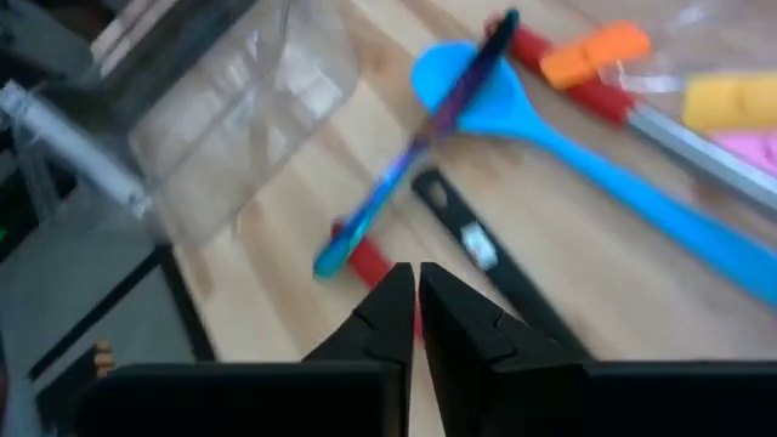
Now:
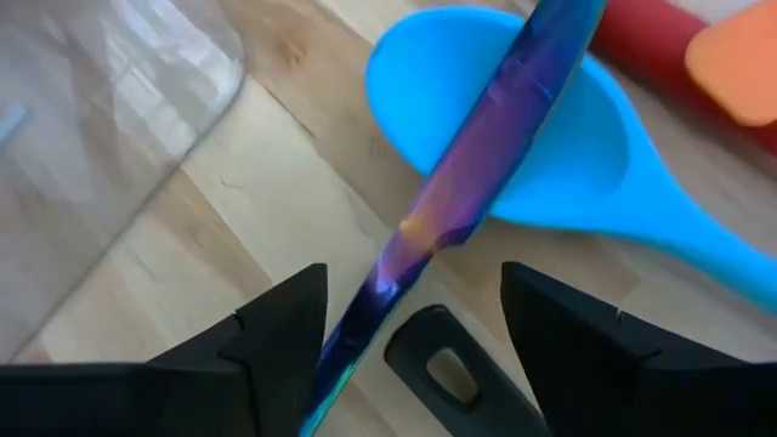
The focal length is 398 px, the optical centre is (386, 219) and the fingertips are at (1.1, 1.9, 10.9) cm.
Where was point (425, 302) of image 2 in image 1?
[431, 169]
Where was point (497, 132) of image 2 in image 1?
[457, 89]
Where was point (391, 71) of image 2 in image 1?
[421, 69]
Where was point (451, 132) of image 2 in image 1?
[443, 93]
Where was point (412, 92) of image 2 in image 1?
[429, 77]
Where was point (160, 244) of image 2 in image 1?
[314, 154]
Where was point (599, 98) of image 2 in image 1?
[506, 78]
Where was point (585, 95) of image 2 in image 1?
[501, 76]
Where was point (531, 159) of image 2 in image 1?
[474, 102]
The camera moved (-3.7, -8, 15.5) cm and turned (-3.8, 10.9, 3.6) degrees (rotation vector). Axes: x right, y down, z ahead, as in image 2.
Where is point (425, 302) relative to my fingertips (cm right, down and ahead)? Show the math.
Same point in image 1: (431, 169)
Lens distortion: small
Corrected for the turn = (431, 169) rotated by (3.8, -10.9, -3.6) degrees = (351, 142)
Disparity in y = 142 − 302 = -160 px
Pixels from centre = 142 − 219 = -77 px
Depth = (focal length × move down − pixels from centre × move ahead) ÷ disparity = (398 × (-8) − (-77) × 15.5) ÷ (-160) = (-3184 − (-1193.5)) ÷ (-160) = -1990.5 ÷ (-160) = 12.4 cm
Right of the camera = (x − centre x) × depth ÷ focal length = (425 − 386) × 12.4 ÷ 398 = 1.2 cm
Down from the camera = (y − centre y) × depth ÷ focal length = (302 − 219) × 12.4 ÷ 398 = 2.6 cm
Offset = (right, down, depth) − fingertips = (1.2, 2.6, 12.4) − (1.1, 1.9, 10.9) = (0.1, 0.7, 1.5) cm
Between the fingers? maybe
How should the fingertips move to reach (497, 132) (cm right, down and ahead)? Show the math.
Same point in image 1: (457, 89)
Lens distortion: small
Corrected for the turn = (457, 89) rotated by (3.8, -10.9, -3.6) degrees = (372, 59)
Disparity in x = 372 − 497 = -125 px
Pixels from centre = 372 − 386 = -14 px
Depth = (focal length × move right − pixels from centre × move ahead) ÷ disparity = (398 × (-3.7) − (-14) × 15.5) ÷ (-125) = (-1472.6 − (-217)) ÷ (-125) = -1255.6 ÷ (-125) = 10.0 cm
Right of the camera = (x − centre x) × depth ÷ focal length = (497 − 386) × 10.0 ÷ 398 = 2.8 cm
Down from the camera = (y − centre y) × depth ÷ focal length = (132 − 219) × 10.0 ÷ 398 = -2.2 cm
Offset = (right, down, depth) − fingertips = (2.8, -2.2, 10.0) − (1.1, 1.9, 10.9) = (1.7, -4.1, -0.9) cm
Between the fingers? no
